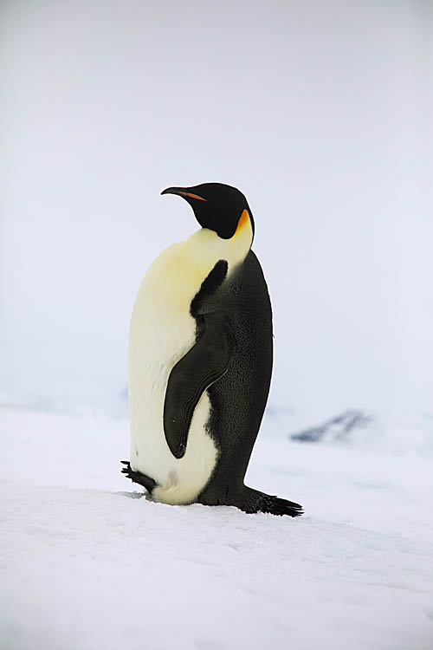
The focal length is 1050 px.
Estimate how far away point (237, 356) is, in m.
3.236
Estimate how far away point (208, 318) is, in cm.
319.1
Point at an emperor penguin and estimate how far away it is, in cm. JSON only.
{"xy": [203, 362], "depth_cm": 308.8}
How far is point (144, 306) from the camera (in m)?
3.307
